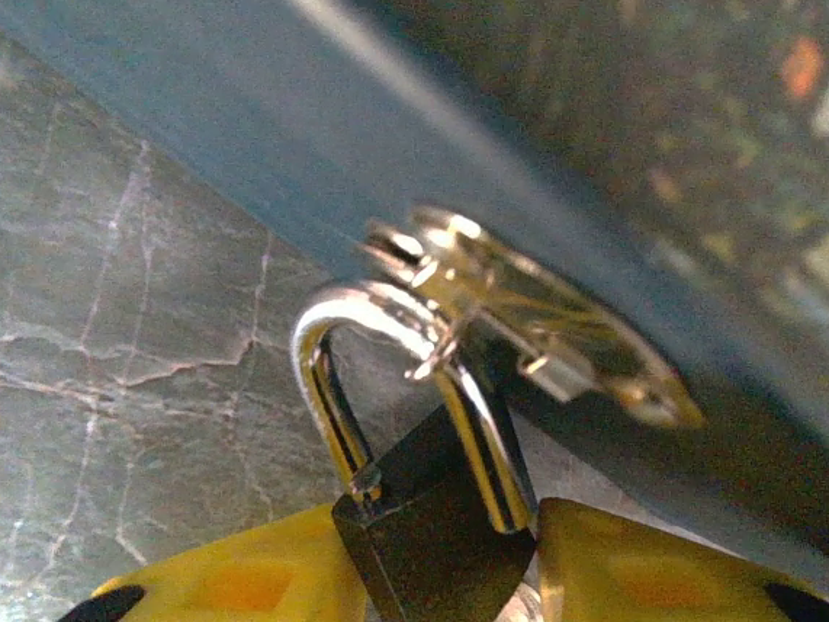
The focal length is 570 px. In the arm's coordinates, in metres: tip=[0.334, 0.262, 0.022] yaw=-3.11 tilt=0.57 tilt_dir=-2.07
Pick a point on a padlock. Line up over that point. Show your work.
Padlock: at (431, 519)
Spot straight below the gripper: (453, 525)
Gap right in the image: about -0.009 m
Gap up in the image: about 0.006 m
Image right, in the arm's axes = (cos(yaw), sin(yaw)) = (cos(-3.11), sin(-3.11)) = (-1.000, -0.032)
Image up, in the arm's axes = (-sin(yaw), cos(yaw)) = (0.032, -1.000)
Move = gap right * image right + gap up * image up = -0.009 * (-1.000, -0.032) + 0.006 * (0.032, -1.000) = (0.009, -0.006) m
New position = tip + move = (0.334, 0.262) + (0.009, -0.006) = (0.343, 0.256) m
Distance to move = sqrt(0.009^2 + (-0.006)^2) = 0.011 m
Lined up before moving (within 0.02 m)? 0.011 < 0.02, so yes
